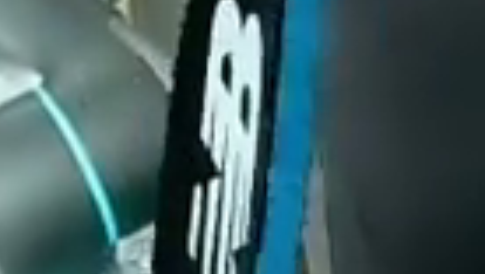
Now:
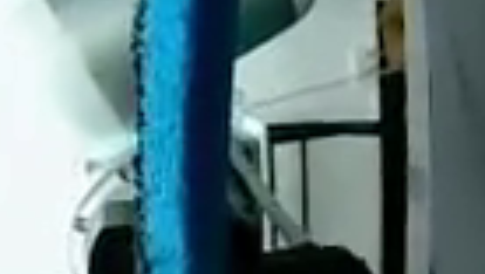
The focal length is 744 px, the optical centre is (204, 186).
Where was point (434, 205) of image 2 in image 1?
out of view
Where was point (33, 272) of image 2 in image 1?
out of view
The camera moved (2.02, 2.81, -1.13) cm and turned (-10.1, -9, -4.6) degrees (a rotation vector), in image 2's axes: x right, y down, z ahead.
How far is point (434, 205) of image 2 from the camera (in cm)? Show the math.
Match in image 1: out of view, so can't triangulate
Estimated depth ≈ 84.4 cm
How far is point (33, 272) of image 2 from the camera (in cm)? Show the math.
Match in image 1: out of view, so can't triangulate
Estimated depth ≈ 316.8 cm
